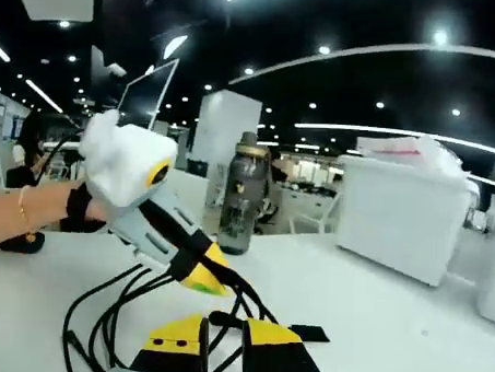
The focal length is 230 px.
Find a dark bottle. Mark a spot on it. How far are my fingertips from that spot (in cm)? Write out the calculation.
Where the fingertips would meet: at (250, 301), depth ≈ 12.8 cm
Dark bottle: at (245, 190), depth ≈ 43.4 cm
Forward = object depth − fingertip depth = 43.4 − 12.8 = 30.6 cm
Right of the fingertips ≈ 1.5 cm
Down from the fingertips ≈ -8.6 cm
Straight-line distance = √(forward² + right² + down²) = √(30.6² + 1.5² + (-8.6)²) = 31.8 cm
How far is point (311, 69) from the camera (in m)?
3.292
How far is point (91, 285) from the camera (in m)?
0.244
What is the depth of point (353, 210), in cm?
59.9
